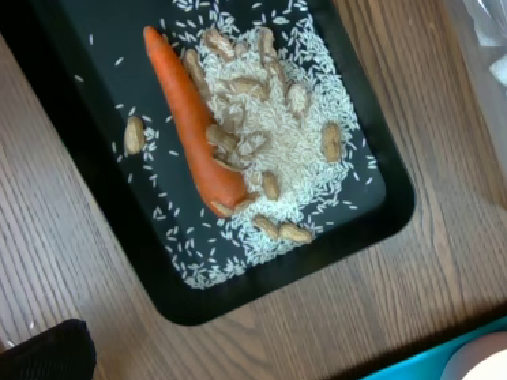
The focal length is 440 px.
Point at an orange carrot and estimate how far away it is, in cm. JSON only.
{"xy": [220, 185], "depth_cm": 30.4}
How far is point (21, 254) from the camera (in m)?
0.325
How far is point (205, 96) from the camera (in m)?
0.306
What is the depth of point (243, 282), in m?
0.332
